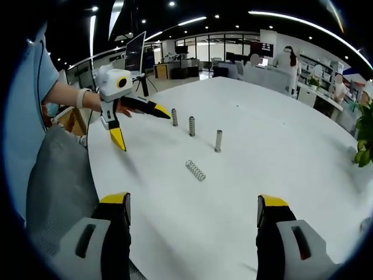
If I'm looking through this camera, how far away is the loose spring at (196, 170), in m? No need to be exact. 0.25 metres, roughly.
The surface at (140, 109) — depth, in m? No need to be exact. Close to 0.29 metres.
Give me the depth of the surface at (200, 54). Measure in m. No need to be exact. 4.84 metres or so.
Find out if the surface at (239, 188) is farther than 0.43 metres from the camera no
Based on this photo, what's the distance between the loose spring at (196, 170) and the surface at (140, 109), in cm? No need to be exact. They're about 20 centimetres apart.
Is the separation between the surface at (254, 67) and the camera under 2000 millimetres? yes
